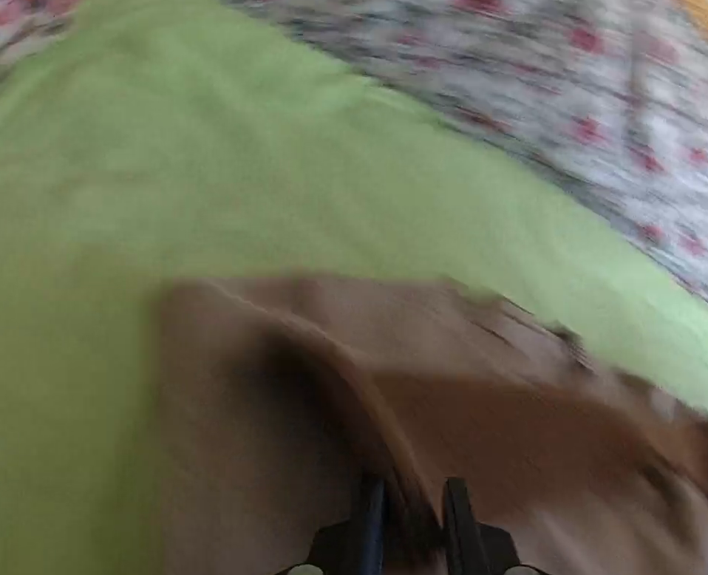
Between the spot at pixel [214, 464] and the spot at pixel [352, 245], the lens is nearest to the spot at pixel [214, 464].
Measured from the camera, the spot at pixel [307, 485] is 13.9 cm away.
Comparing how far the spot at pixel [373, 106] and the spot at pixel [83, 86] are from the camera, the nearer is the spot at pixel [83, 86].
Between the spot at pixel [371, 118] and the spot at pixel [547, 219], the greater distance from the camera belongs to the spot at pixel [547, 219].
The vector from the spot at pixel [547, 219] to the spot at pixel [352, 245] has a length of 24.6 cm.
